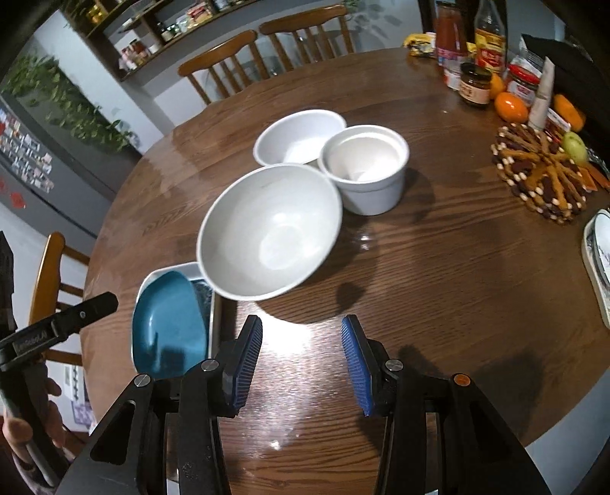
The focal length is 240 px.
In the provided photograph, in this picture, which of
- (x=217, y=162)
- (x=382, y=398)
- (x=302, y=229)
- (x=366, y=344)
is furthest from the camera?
(x=217, y=162)

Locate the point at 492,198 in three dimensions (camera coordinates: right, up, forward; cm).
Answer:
(21.0, 6.8, 19.2)

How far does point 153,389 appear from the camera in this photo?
0.060m

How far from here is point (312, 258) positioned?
0.701ft

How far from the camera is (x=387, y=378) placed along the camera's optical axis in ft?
0.236

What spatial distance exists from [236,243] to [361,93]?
346 mm

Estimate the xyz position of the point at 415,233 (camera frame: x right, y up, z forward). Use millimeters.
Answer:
(108, 26, 208)

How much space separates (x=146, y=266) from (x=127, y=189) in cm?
37.1

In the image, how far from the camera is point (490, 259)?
0.564 feet

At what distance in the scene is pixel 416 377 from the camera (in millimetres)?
68

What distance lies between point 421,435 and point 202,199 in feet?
1.229

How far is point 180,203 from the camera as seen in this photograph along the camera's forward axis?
35.4cm

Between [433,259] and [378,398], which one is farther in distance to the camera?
[433,259]

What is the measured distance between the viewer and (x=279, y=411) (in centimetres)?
17.8

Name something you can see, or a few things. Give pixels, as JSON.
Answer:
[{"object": "round woven mat", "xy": [541, 178]}]

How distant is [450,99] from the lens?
0.894ft

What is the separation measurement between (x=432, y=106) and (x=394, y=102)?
66mm

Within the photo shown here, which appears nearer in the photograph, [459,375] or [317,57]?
[459,375]
